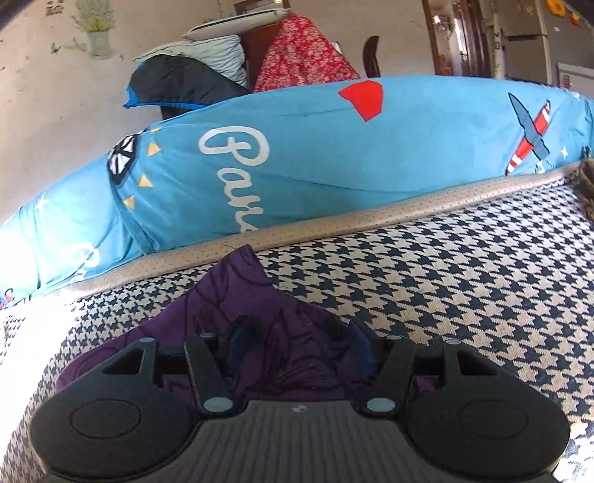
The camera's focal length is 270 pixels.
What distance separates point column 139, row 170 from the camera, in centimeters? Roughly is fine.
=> Approx. 30 cm
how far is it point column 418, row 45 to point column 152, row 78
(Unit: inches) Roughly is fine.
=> Approx. 132 in
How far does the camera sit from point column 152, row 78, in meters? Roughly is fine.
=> Approx. 0.83 m
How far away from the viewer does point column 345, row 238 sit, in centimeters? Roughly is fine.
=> Approx. 30 cm
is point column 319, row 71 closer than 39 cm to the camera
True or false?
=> False
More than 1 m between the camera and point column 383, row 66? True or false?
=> True
